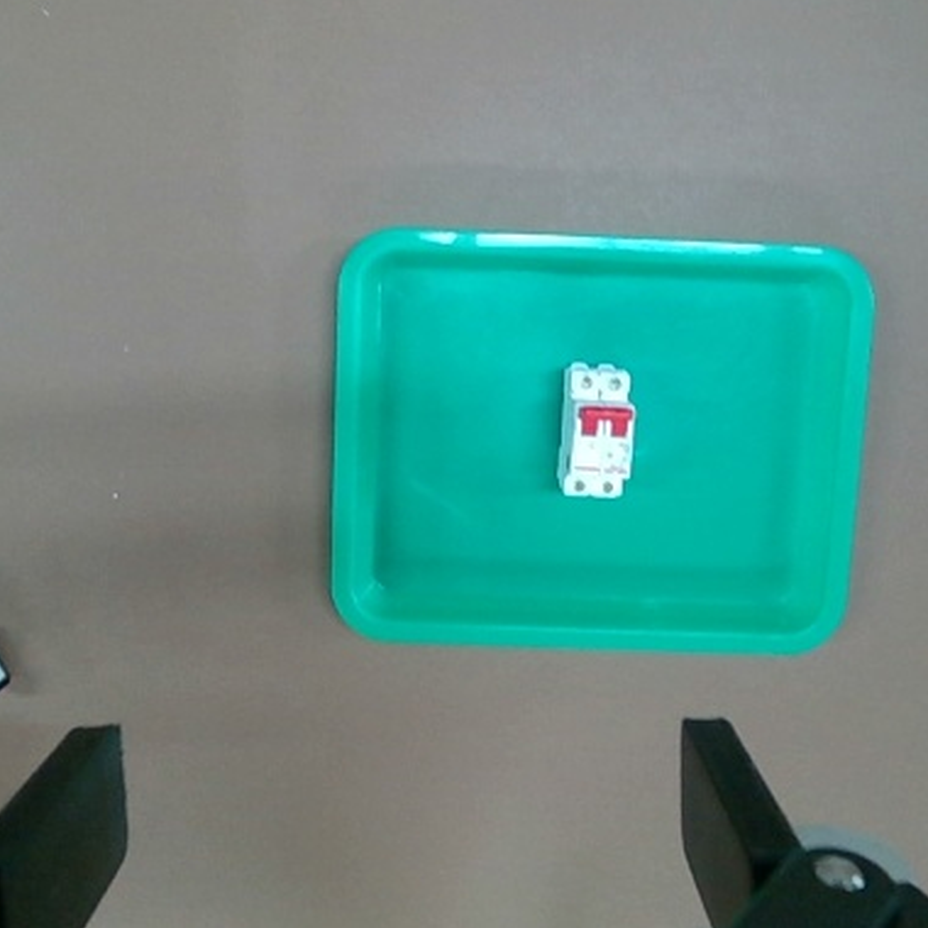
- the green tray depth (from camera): 0.613 metres
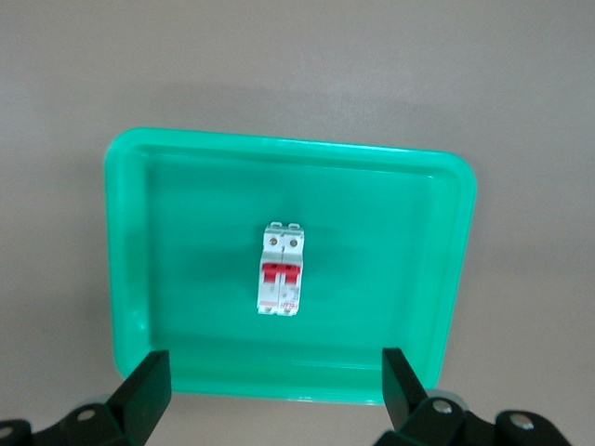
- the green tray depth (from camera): 0.353 metres
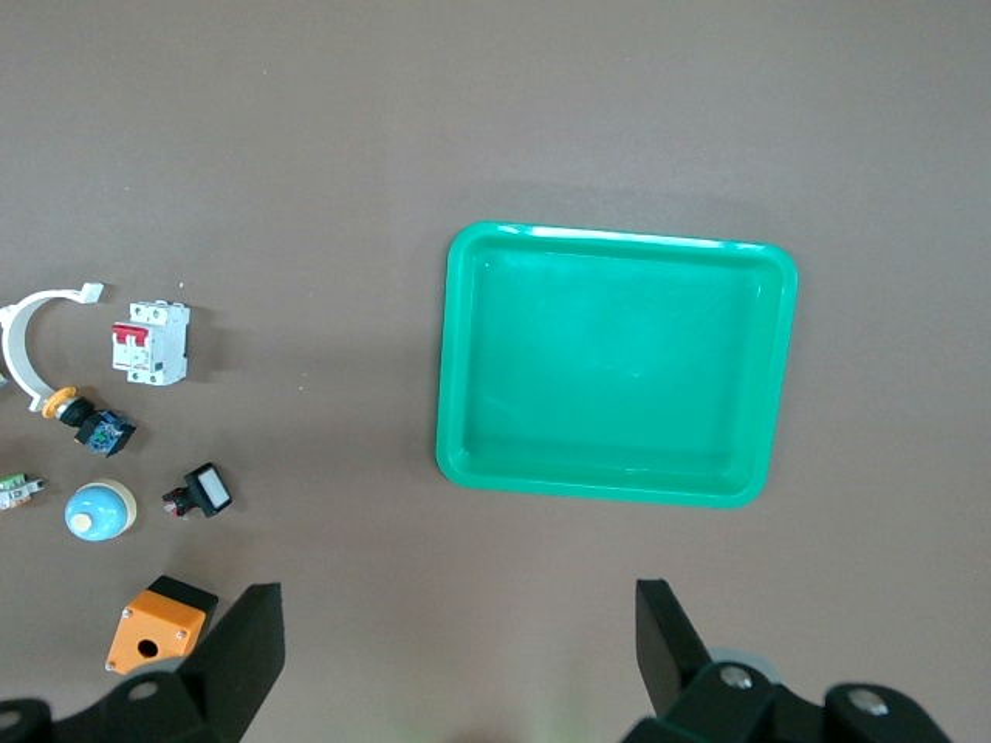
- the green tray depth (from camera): 0.609 metres
